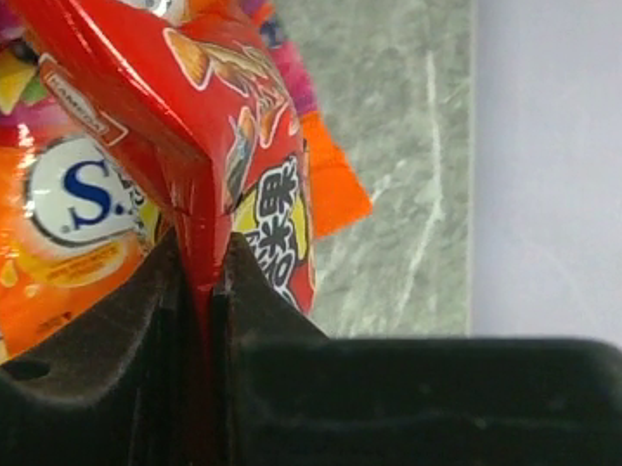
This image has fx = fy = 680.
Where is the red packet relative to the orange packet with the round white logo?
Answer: The red packet is on top of the orange one, partly covering it.
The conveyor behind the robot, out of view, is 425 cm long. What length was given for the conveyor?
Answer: The conveyor is 425 cm long.
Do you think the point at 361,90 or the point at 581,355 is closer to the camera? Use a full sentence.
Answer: Between the point at 361,90 and the point at 581,355, the one more in the foreground is the point at 581,355.
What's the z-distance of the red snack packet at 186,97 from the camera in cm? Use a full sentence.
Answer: The red snack packet at 186,97 lies at roughly 11 centimetres from the camera.
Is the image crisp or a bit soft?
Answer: A bit soft
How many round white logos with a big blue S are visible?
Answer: Just one
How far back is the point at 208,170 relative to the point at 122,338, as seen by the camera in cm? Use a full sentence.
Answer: The point at 208,170 is more remote from the camera than the point at 122,338 by 3 centimetres.
